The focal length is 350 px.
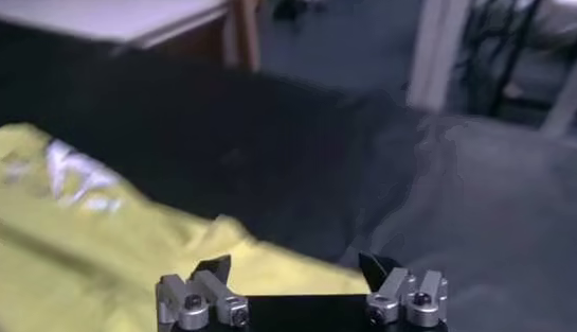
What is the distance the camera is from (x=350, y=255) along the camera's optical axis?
346 mm

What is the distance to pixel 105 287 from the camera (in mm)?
311

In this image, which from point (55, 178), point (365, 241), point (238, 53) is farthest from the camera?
point (238, 53)

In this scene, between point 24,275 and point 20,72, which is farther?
point 20,72

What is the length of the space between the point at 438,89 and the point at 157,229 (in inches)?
41.54

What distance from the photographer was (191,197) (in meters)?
0.42

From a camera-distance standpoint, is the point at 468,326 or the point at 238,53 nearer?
the point at 468,326

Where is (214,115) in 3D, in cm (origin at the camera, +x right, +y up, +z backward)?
(-12.3, 8.3, -57.6)

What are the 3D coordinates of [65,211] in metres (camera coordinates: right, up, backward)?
(-0.254, -0.052, -0.385)

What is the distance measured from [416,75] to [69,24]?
3.550ft

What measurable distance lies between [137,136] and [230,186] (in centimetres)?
19.9

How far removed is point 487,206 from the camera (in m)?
0.40

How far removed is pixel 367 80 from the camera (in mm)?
2675

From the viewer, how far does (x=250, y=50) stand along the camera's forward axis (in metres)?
1.25

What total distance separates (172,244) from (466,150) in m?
0.40

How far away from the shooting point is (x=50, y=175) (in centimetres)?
43.3

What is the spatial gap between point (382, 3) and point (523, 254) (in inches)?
183.73

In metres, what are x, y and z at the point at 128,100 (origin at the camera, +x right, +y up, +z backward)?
(-0.288, 0.118, -0.623)

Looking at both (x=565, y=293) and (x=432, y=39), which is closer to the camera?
(x=565, y=293)

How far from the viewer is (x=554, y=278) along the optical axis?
1.057 ft

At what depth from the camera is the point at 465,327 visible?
0.29 meters

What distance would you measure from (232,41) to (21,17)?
26.94 inches

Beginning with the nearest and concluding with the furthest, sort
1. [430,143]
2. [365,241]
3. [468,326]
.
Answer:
[468,326]
[365,241]
[430,143]
